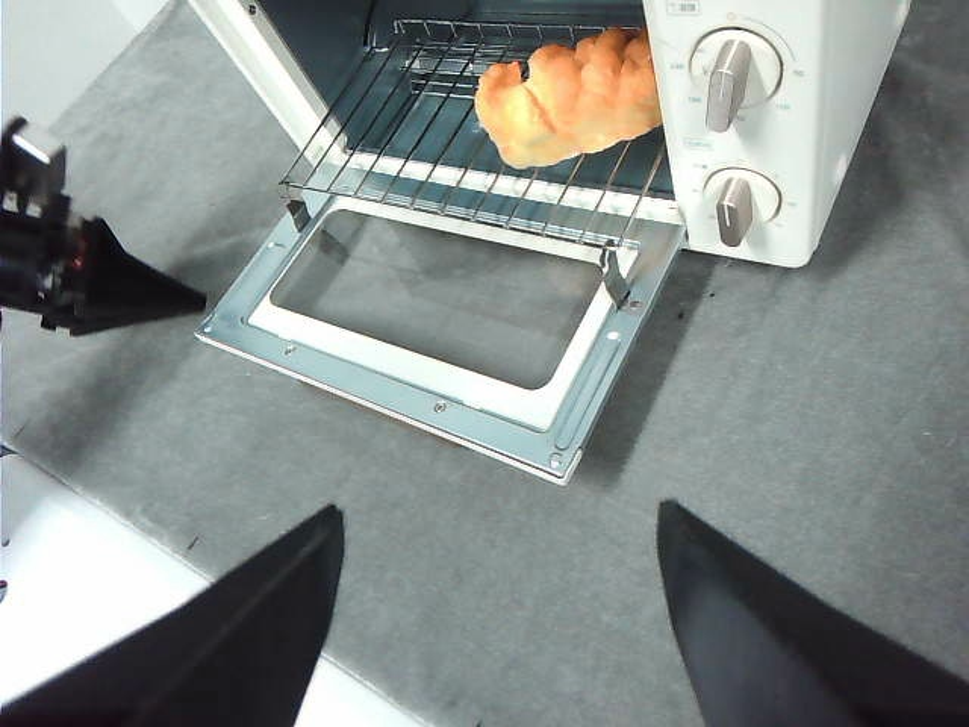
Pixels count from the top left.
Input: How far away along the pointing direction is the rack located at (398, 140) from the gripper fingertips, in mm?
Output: 433
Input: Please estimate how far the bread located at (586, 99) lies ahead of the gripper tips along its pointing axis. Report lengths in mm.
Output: 272
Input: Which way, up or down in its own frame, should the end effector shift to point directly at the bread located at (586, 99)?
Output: up
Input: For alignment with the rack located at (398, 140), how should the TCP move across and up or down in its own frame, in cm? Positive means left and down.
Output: (7.3, -4.1)
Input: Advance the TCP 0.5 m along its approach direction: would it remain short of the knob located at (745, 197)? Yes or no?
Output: no
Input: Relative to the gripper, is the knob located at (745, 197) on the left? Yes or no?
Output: no
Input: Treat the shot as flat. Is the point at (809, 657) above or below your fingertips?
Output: below
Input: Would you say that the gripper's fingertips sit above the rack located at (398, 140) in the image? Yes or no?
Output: no
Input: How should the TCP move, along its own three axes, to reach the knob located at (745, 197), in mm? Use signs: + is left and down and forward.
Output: (-117, -27, 226)
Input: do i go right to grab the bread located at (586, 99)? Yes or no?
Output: yes
